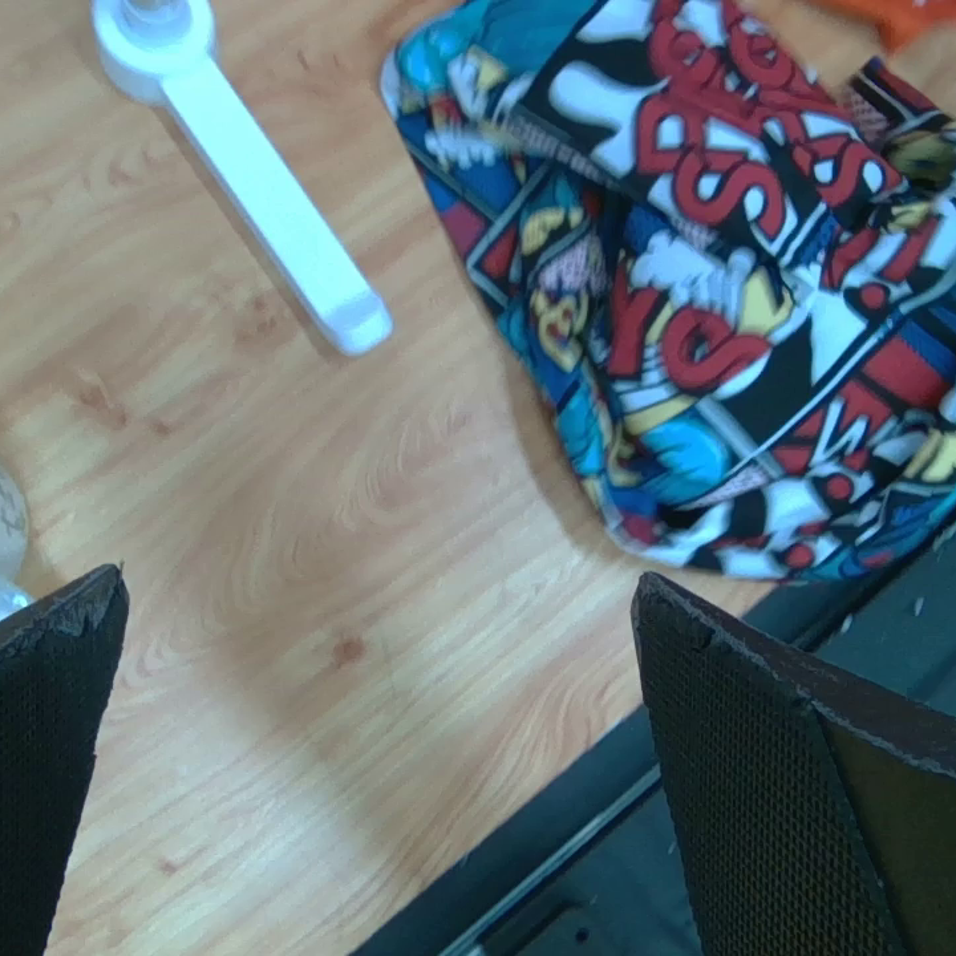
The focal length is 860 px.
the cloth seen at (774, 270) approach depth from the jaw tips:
23.2 centimeters
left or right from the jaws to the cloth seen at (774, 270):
right
